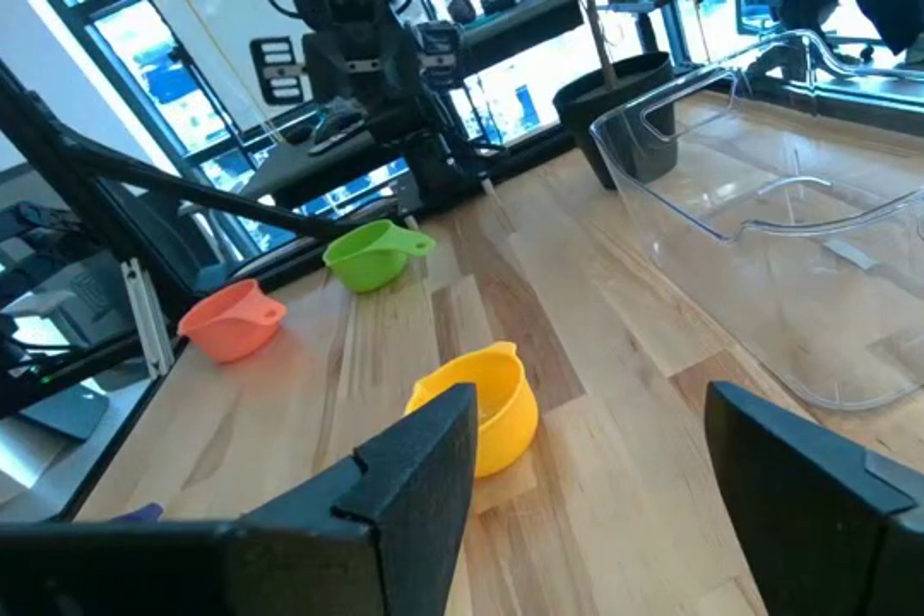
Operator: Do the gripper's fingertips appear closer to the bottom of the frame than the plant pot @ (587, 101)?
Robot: yes
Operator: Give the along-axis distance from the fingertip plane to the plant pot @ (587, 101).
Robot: 43.7 centimetres
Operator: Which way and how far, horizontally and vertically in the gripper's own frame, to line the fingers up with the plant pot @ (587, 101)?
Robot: 2.6 centimetres right, then 5.7 centimetres up
